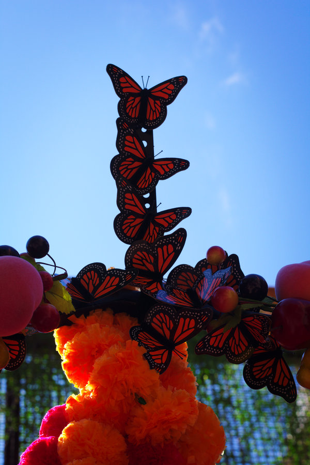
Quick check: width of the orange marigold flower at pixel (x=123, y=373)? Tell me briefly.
Probably around 0.083 metres.

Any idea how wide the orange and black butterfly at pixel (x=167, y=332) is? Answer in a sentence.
I'd estimate 0.091 metres.

